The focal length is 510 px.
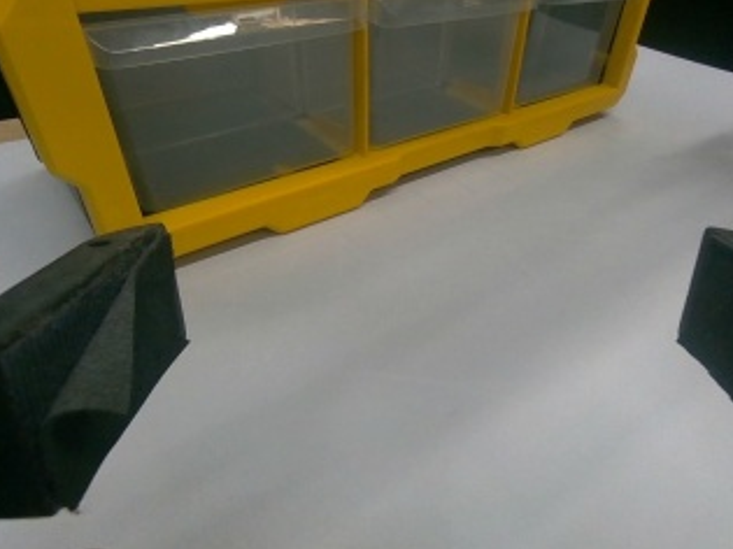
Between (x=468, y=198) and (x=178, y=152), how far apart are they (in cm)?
16.2

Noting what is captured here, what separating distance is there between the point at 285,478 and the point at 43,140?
0.143 meters

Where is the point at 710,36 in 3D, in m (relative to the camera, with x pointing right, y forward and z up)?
(0.428, 0.590, 0.297)

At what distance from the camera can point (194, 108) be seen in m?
0.218

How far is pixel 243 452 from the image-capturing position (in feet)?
0.554

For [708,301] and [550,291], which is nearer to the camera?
[708,301]

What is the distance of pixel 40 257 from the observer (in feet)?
0.823

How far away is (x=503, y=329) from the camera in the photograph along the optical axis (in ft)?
0.703

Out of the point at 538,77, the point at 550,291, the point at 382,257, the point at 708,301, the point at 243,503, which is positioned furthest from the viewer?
the point at 538,77

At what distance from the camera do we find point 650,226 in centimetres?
28.1

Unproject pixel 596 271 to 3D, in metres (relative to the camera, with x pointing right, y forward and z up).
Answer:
(0.117, 0.248, 0.002)

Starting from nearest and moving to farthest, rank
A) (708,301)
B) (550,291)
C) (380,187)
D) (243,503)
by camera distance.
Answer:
(708,301) < (243,503) < (550,291) < (380,187)

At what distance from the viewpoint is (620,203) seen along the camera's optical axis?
0.301 meters

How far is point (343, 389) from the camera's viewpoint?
18.9 cm

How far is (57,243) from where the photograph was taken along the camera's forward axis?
0.260 meters

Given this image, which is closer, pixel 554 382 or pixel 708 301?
pixel 708 301

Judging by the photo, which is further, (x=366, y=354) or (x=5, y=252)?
(x=5, y=252)

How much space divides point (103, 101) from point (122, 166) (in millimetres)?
26

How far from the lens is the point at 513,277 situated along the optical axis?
0.243m

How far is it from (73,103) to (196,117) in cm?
4.9

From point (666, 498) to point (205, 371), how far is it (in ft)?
0.544

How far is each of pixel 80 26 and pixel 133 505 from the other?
0.505 feet

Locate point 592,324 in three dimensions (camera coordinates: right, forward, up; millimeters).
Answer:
(100, 216, -22)
